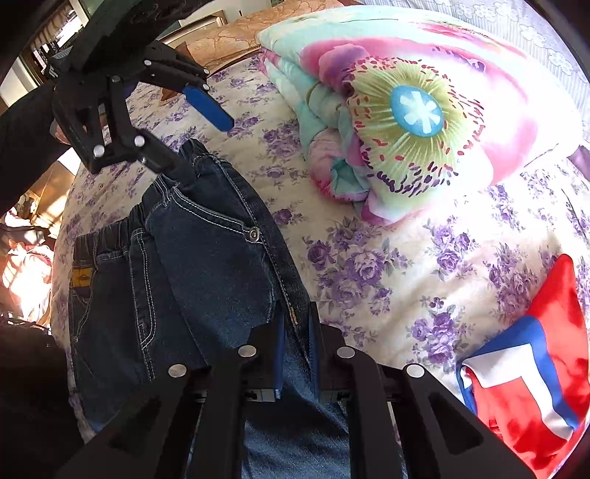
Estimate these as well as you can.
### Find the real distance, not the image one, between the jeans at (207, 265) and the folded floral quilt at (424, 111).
approximately 18.4 cm

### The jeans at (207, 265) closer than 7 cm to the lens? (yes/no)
no

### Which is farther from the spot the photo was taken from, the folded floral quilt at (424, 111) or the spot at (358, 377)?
the folded floral quilt at (424, 111)

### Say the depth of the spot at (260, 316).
approximately 14.4 cm

